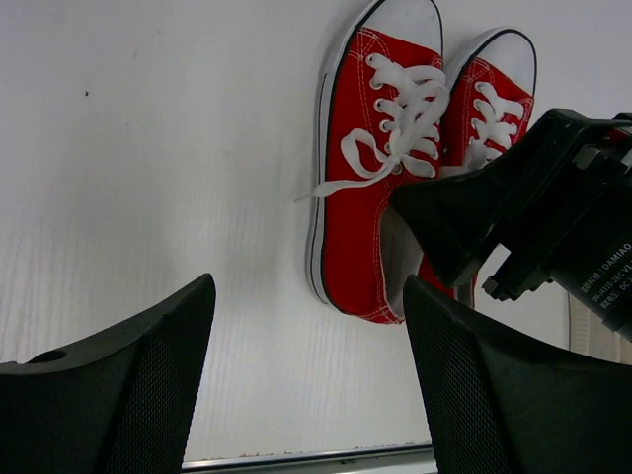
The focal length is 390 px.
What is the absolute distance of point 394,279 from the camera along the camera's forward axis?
25.3 cm

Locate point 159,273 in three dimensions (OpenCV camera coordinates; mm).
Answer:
(-107, 23, 262)

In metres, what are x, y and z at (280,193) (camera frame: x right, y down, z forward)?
(-0.027, -0.034, 0.290)

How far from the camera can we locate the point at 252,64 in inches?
11.16

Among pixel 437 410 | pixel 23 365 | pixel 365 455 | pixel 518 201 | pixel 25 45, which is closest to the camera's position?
pixel 23 365

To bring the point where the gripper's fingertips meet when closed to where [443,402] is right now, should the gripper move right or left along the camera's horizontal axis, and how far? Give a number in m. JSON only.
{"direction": "right", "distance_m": 0.038}

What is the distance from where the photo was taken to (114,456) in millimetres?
75

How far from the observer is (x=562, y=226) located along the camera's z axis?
0.173 meters

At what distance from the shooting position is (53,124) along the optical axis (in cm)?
24.1

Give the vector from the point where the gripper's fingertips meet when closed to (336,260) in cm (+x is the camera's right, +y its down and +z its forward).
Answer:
(1.6, -0.4, 10.8)

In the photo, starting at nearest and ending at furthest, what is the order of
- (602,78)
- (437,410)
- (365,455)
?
(437,410) → (365,455) → (602,78)

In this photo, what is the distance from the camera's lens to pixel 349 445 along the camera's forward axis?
1.017 feet

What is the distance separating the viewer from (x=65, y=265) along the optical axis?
24.3 centimetres

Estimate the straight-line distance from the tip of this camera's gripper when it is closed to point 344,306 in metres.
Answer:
0.109

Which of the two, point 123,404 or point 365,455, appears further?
point 365,455

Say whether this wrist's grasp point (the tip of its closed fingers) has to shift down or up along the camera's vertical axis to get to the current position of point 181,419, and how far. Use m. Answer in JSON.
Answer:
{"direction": "down", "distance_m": 0.033}

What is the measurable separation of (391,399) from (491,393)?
0.881ft

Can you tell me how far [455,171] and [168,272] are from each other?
0.215 metres

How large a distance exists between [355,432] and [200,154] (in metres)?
0.246

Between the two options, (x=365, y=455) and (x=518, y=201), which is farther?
(x=365, y=455)

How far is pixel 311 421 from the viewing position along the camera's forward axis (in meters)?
0.299

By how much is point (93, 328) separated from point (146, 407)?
0.634ft

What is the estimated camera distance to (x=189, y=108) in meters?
0.268

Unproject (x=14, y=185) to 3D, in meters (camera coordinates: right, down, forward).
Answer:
(-0.184, -0.033, 0.233)

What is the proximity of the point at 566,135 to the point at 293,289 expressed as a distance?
0.199 metres

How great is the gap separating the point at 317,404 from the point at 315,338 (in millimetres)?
52
